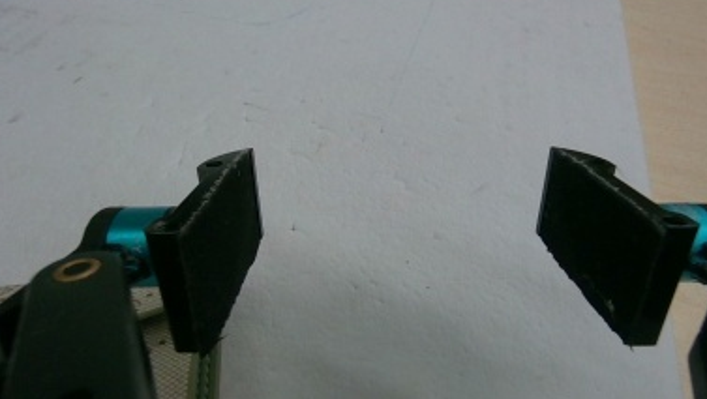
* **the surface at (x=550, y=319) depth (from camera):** 139 millimetres.
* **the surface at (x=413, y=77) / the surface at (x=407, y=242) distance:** 105 millimetres.
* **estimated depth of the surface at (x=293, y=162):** 178 millimetres.
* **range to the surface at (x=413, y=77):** 219 millimetres.
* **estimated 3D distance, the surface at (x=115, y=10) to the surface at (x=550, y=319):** 282 millimetres.
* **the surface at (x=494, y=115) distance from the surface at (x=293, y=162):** 104 millimetres.
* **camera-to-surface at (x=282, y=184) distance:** 170 millimetres.
